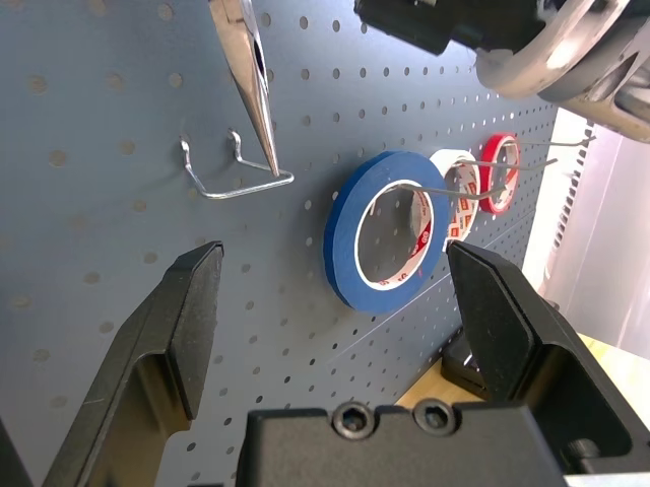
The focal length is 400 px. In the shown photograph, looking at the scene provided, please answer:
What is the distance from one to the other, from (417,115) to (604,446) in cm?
29.8

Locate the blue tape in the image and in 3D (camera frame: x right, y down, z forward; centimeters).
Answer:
(384, 226), at (5.1, -1.5, 33.6)

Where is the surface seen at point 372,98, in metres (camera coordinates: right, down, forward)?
(0.034, -0.102, 0.279)

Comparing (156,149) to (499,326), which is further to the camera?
(156,149)

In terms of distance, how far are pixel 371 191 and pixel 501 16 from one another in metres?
0.17

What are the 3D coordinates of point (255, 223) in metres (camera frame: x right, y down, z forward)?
(-0.039, -0.012, 0.231)

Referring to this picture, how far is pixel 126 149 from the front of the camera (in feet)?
0.55

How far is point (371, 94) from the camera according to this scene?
0.28m

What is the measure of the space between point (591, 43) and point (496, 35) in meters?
0.02

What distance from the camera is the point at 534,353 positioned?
0.271 ft

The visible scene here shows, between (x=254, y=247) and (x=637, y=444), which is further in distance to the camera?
(x=254, y=247)

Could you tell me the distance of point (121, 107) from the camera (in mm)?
162

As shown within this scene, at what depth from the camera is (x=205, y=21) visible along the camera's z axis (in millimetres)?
178

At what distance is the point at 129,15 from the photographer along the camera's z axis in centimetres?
15.5

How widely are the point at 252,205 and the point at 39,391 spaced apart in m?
0.13

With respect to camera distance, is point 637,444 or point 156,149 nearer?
point 637,444

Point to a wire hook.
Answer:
[235, 172]

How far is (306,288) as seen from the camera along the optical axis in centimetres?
28.1

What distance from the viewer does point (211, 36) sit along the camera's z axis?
0.18 meters
